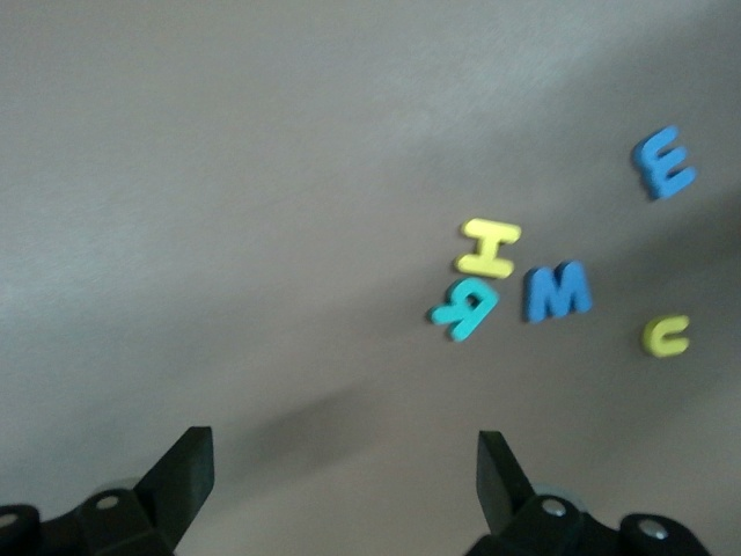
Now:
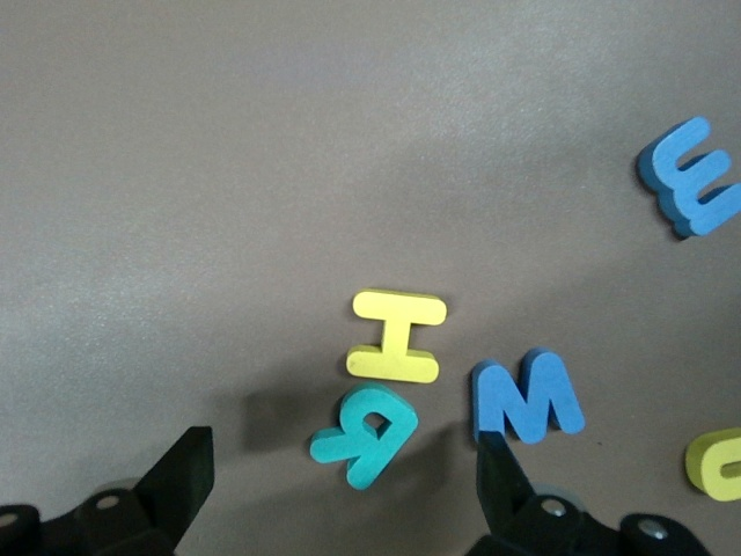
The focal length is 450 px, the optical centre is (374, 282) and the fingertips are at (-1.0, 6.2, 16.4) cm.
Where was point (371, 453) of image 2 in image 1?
[469, 318]
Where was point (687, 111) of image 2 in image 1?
[665, 121]
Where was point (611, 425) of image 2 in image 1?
[604, 310]
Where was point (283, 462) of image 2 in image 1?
[411, 326]
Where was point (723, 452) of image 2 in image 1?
[663, 327]
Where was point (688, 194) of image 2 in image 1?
[661, 172]
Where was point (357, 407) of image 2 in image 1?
[461, 291]
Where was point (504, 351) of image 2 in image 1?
[548, 261]
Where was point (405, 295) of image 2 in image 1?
[496, 223]
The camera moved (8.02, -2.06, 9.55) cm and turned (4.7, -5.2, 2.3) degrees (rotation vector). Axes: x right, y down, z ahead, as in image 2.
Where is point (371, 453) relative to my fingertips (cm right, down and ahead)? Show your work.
Match in image 1: (469, 318)
Lens distortion: small
With the camera's turn undone = (469, 318) rotated by (-4.7, 5.2, -2.3) degrees = (516, 352)
Shift in x = 516 − 371 = 145 px
Pixels from centre = 516 − 374 = 142 px
Depth = (focal length × move right − pixels from centre × move ahead) ÷ shift = (450 × 8.02 − 142 × 9.55) ÷ 145 = (3609 − 1356.1) ÷ 145 = 2252.9 ÷ 145 = 15.5 cm
Right of the camera = (x − centre x) × depth ÷ focal length = (371 − 374) × 15.5 ÷ 450 = -0.1 cm
Down from the camera = (y − centre y) × depth ÷ focal length = (453 − 282) × 15.5 ÷ 450 = 5.9 cm
From the fingertips = (right, down, depth) − fingertips = (-0.1, 5.9, 15.5) − (-1.0, 6.2, 16.4) = (0.9, -0.3, -0.9) cm
Between the fingers? yes
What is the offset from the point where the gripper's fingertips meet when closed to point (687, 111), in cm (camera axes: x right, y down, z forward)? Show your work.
Match in image 1: (665, 121)
Lens distortion: small
With the camera's turn undone = (665, 121) rotated by (-4.7, 5.2, -2.3) degrees = (711, 140)
Shift in y = 140 − 111 = 29 px
Pixels from centre = 140 − 282 = -142 px
Depth = (focal length × move down − pixels from centre × move ahead) ÷ shift = (450 × (-2.06) − (-142) × 9.55) ÷ 29 = (-927 − (-1356.1)) ÷ 29 = 429.1 ÷ 29 = 14.8 cm
Right of the camera = (x − centre x) × depth ÷ focal length = (687 − 374) × 14.8 ÷ 450 = 10.3 cm
Down from the camera = (y − centre y) × depth ÷ focal length = (111 − 282) × 14.8 ÷ 450 = -5.6 cm
From the fingertips = (right, down, depth) − fingertips = (10.3, -5.6, 14.8) − (-1.0, 6.2, 16.4) = (11.3, -11.8, -1.6) cm
Between the fingers? no
